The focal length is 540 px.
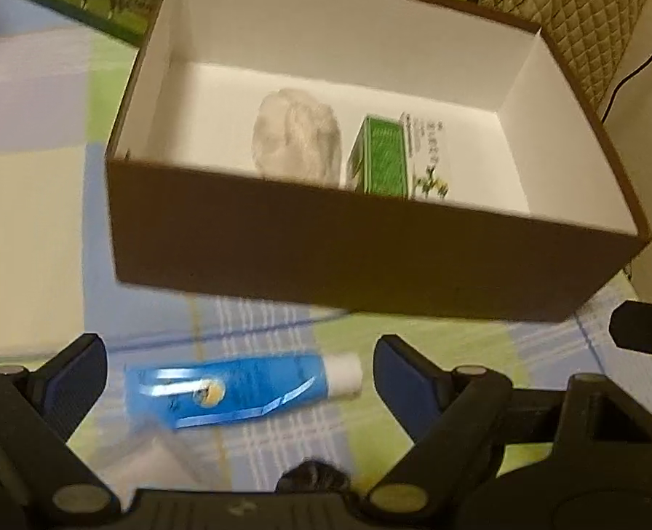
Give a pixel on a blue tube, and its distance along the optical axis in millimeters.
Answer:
[241,388], 313 millimeters

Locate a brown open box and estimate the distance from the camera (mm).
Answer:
[365,252], 311 mm

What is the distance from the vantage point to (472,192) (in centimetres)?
46.7

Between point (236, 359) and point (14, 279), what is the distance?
0.16 m

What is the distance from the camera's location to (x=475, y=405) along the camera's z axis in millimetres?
91

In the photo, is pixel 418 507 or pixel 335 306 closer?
pixel 418 507

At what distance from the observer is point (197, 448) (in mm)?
296

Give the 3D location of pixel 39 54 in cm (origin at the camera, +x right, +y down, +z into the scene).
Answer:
(-26.7, -19.7, 43.2)

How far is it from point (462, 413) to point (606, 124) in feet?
3.46

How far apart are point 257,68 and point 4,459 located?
18.36 inches

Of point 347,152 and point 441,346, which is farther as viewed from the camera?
point 347,152

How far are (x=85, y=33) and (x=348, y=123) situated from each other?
0.28 m

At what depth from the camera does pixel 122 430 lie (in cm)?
28.8

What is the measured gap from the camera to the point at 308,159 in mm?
359

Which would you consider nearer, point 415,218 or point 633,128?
point 415,218

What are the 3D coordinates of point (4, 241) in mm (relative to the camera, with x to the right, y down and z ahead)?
(-220, -13, 327)

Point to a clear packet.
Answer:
[147, 456]

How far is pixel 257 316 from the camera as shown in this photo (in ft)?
1.16

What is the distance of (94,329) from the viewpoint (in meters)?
0.32

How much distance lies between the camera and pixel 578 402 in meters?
0.09
